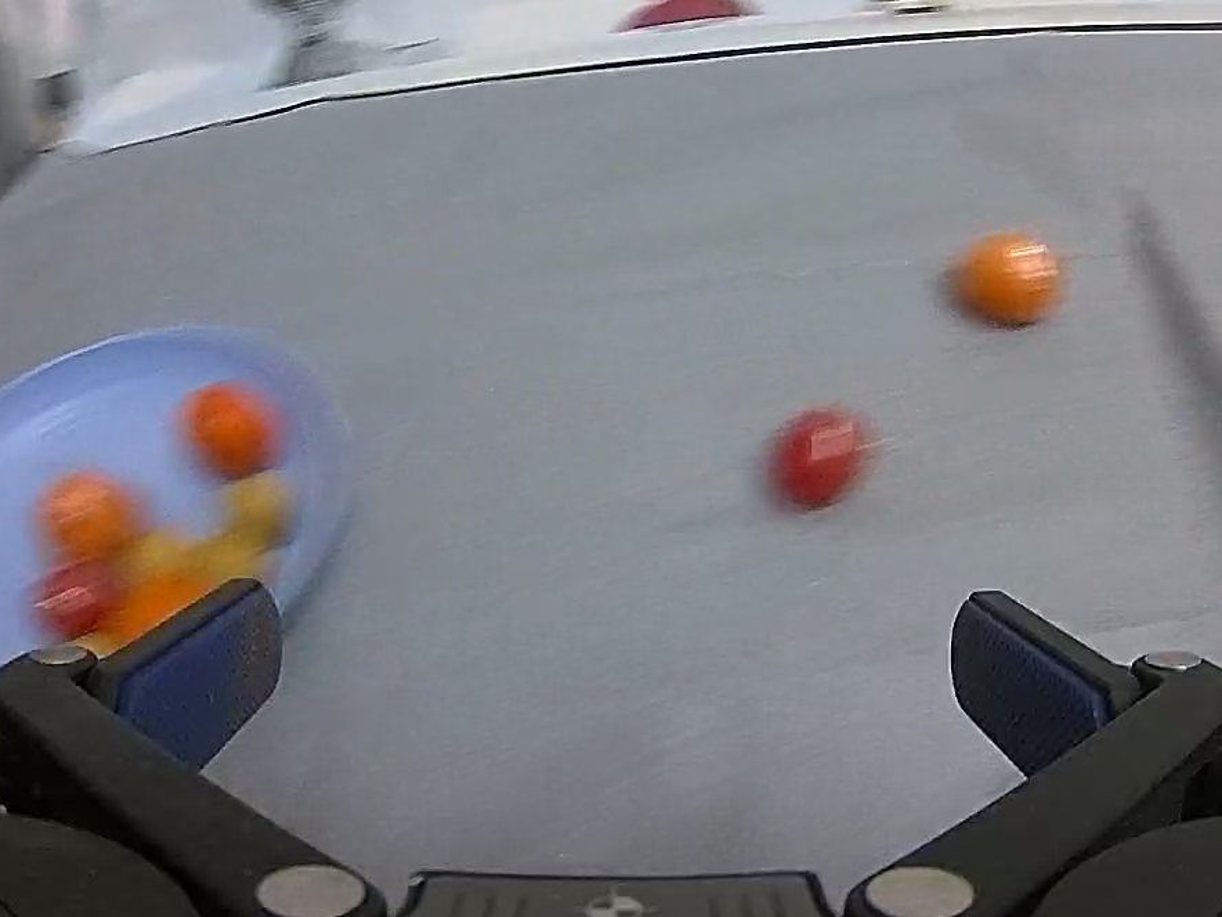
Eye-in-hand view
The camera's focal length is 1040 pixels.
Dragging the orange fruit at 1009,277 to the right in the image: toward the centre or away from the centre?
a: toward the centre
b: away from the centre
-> b
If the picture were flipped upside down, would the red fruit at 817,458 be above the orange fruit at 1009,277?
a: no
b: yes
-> b
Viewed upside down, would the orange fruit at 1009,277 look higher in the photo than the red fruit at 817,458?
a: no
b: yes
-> a
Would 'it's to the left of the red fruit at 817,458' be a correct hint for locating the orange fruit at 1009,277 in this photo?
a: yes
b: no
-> b
